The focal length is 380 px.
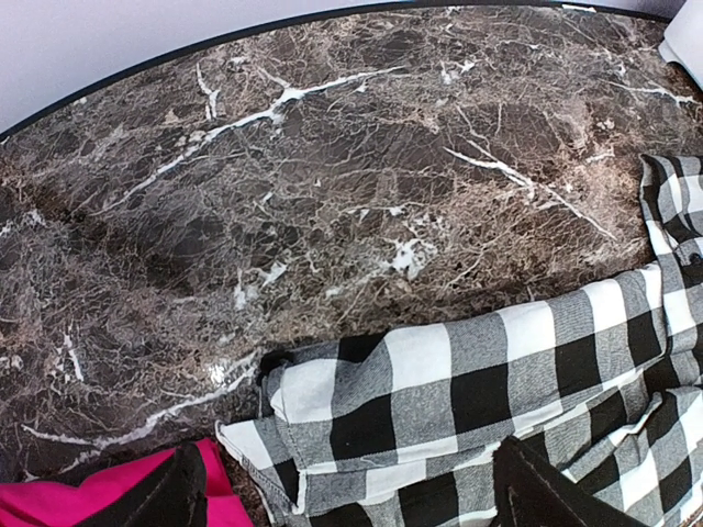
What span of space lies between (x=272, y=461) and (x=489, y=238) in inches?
8.40

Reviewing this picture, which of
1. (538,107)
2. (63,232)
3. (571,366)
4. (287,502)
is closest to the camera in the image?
(287,502)

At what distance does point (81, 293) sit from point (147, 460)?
13.9 centimetres

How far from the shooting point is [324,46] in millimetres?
299

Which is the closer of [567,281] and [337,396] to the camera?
[337,396]

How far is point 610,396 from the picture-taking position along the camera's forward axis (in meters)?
0.227

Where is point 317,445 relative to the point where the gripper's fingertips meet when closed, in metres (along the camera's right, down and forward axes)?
(-0.017, 0.053, 0.113)

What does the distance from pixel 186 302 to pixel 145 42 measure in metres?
0.265

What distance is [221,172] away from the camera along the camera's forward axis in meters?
0.270

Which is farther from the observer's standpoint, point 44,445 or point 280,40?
point 280,40

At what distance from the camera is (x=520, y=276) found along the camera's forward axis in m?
0.257

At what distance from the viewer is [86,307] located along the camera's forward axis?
245 millimetres

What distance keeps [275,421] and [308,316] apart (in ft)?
0.238

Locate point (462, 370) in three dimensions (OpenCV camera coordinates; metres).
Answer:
(0.074, 0.065, 0.218)

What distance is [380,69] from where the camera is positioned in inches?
11.58

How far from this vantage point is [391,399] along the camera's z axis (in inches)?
8.48

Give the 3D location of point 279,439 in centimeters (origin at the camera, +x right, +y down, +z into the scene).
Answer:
(-3.8, 10.6, 21.1)

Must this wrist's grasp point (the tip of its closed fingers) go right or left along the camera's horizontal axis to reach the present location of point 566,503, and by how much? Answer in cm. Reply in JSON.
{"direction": "right", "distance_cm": 4.2}

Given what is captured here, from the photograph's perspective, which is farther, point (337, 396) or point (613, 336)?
point (613, 336)

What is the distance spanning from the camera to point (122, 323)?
0.243 m

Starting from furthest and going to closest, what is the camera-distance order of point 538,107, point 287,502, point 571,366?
point 538,107 > point 571,366 > point 287,502

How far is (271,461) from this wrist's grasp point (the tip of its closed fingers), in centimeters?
14.2

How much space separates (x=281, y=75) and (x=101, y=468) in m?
0.351

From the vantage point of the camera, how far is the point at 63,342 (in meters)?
0.238

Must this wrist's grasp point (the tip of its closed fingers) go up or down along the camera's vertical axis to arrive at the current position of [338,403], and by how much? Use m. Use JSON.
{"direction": "down", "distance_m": 0.023}

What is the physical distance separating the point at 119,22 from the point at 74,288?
0.245 meters

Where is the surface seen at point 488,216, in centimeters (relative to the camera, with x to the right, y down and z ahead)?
(10.9, -3.6, 26.7)
